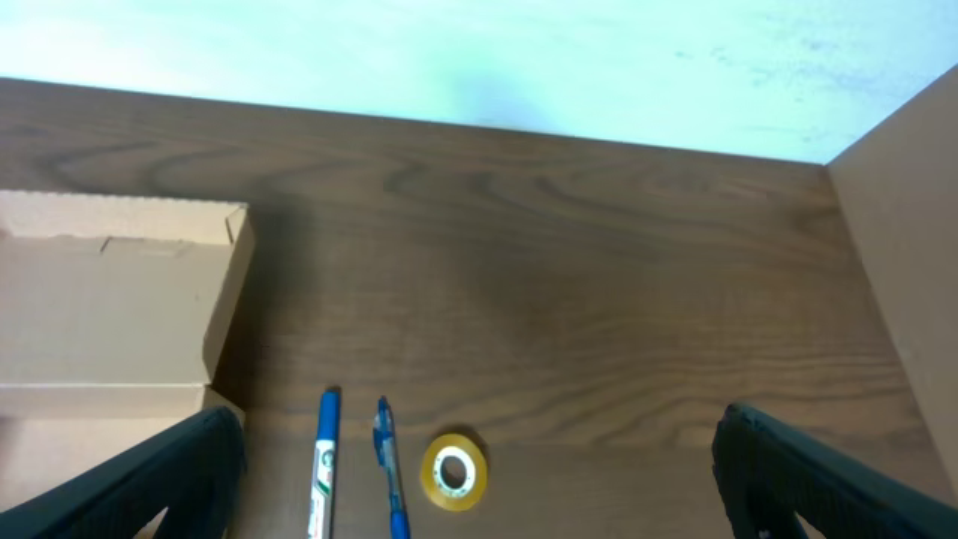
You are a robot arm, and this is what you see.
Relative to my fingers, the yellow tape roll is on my left.
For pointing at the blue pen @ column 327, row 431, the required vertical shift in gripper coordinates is down.
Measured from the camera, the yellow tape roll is 15in away.
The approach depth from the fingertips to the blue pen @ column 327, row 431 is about 9in.
